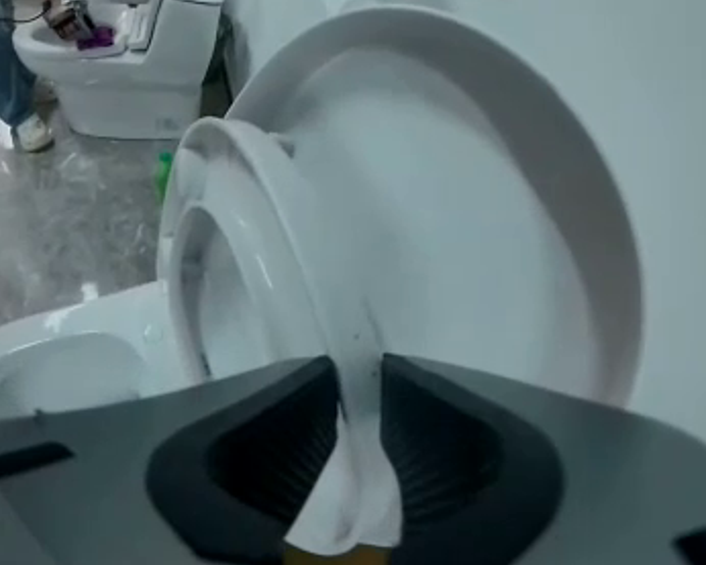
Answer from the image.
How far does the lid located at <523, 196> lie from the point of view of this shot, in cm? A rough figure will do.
12
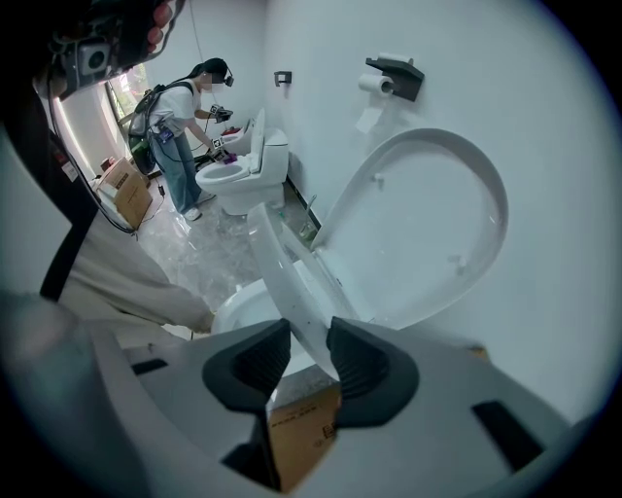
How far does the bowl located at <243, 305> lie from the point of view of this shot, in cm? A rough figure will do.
50
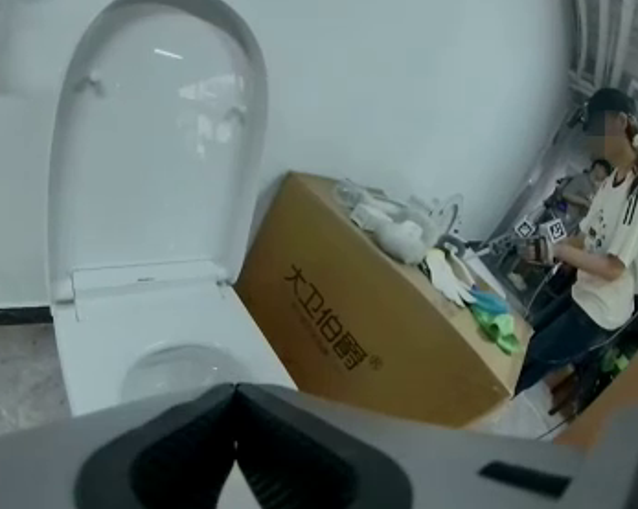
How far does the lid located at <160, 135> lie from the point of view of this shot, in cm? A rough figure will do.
38
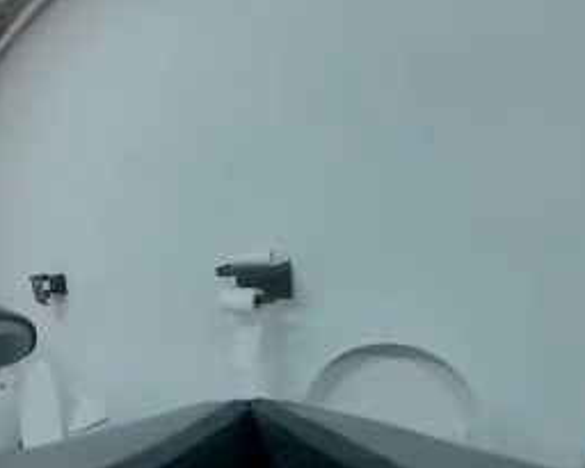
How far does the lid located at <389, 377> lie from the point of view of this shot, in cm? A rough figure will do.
59
